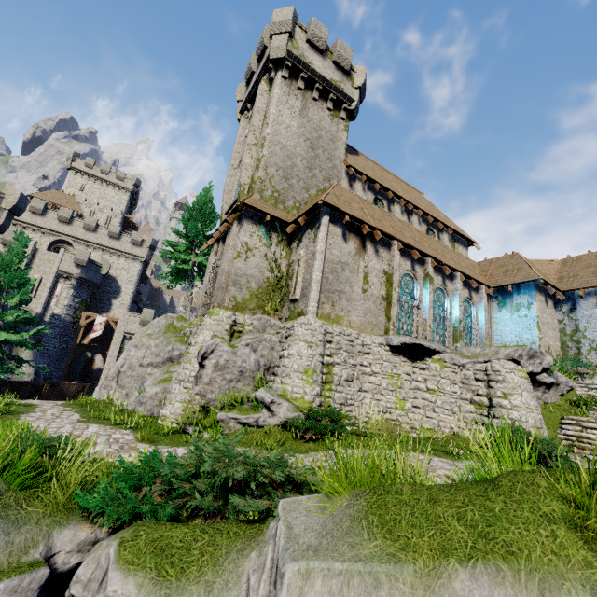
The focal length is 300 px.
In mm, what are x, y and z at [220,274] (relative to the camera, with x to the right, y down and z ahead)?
(-4199, -1282, 16094)

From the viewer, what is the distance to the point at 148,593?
329 centimetres

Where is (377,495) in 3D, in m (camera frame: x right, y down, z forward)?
(0.91, 2.28, 3.45)

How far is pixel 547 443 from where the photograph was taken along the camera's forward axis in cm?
927

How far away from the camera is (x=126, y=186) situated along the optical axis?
57.2 metres

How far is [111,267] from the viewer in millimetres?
43594

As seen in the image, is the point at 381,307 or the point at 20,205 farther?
the point at 20,205

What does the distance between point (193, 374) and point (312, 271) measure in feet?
22.6

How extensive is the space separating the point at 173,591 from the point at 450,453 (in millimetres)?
8597

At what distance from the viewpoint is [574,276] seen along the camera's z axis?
67.2 feet

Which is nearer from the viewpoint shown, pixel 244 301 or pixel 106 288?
pixel 244 301

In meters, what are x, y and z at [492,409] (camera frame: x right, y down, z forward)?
(7.53, 4.30, 11.62)

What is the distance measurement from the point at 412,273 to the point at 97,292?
42856 millimetres

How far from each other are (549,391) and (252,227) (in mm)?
16700

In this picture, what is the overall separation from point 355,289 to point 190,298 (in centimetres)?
1484

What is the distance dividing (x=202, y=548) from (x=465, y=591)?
9.82ft

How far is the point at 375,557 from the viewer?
2652mm

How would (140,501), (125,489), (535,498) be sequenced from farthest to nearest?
(125,489), (140,501), (535,498)

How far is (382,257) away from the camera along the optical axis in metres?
16.7

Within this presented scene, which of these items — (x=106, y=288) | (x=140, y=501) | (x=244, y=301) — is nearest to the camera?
(x=140, y=501)

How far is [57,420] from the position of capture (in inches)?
400

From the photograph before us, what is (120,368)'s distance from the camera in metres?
15.8

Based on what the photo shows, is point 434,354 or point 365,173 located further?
point 365,173
